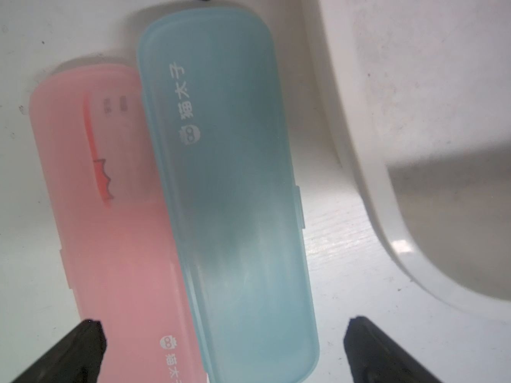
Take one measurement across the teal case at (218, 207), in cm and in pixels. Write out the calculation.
Real size ≈ 7.5 cm
Edge pixels: (170, 216), (299, 194)
Size in pixels = √((299 - 170)² + (216 - 194)²) = 131 px
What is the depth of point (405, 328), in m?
0.180
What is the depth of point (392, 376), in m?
0.070
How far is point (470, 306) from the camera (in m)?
0.091
